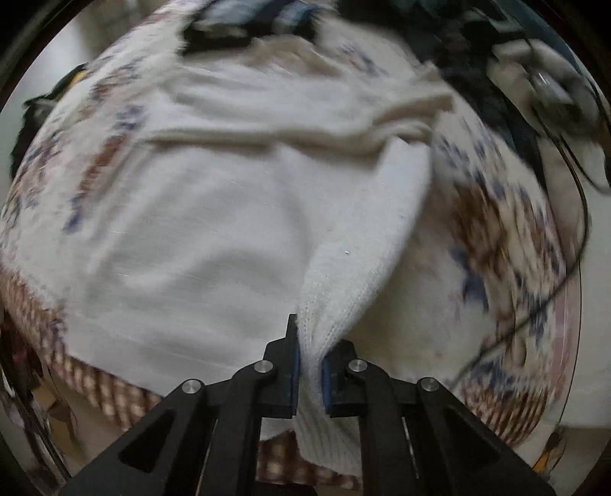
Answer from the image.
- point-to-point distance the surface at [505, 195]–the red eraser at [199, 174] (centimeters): not visible
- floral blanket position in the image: [508, 236]
